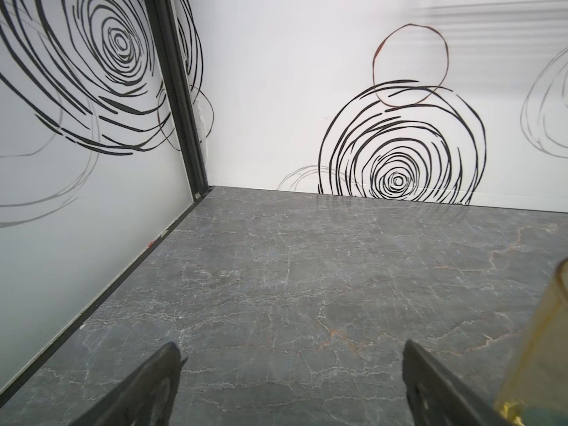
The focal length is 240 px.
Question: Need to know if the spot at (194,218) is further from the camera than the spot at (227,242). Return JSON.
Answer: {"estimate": true}

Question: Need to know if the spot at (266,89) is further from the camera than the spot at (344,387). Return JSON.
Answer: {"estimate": true}

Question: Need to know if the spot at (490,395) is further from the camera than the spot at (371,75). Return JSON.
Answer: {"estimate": false}

